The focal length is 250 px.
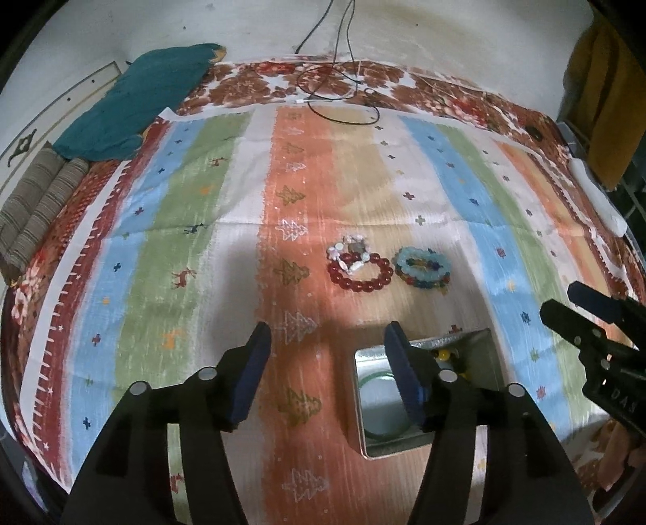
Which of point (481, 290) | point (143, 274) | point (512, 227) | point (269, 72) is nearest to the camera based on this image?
point (143, 274)

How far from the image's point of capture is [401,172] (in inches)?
16.34

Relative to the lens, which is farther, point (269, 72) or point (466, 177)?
point (269, 72)

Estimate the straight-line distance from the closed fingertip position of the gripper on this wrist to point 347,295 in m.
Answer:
0.151

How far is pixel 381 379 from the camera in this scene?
227mm

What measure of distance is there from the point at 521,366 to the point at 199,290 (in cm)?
42.0

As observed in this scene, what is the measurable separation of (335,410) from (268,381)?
70mm

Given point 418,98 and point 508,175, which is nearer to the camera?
point 508,175

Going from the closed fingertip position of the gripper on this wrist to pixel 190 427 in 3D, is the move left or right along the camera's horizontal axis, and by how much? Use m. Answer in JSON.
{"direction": "left", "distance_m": 0.037}

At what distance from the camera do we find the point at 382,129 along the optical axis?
1.644 feet

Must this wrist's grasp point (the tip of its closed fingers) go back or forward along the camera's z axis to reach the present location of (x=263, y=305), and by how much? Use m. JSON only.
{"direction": "forward", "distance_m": 0.129}

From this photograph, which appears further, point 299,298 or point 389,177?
point 389,177

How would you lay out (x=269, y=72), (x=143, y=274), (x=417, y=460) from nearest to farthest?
(x=417, y=460)
(x=143, y=274)
(x=269, y=72)

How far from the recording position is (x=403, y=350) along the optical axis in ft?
0.298

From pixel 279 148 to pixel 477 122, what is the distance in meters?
0.709

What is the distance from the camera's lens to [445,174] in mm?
431

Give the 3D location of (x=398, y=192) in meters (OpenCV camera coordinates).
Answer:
(0.116, -0.121, 0.383)

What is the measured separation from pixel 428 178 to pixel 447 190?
0.137 feet

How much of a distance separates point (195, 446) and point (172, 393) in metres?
0.027

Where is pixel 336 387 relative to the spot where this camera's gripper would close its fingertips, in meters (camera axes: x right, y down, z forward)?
(0.009, 0.083, 0.089)

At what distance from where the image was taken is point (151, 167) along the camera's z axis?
38.9cm

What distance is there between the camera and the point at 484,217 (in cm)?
37.2

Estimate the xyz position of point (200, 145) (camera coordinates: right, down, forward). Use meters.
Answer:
(-0.267, -0.255, 0.430)

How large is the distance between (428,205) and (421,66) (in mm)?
787

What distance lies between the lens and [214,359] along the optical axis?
221 mm

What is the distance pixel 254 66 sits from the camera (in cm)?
64.2

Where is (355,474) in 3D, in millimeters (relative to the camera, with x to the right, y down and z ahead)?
(26, 196, 171)
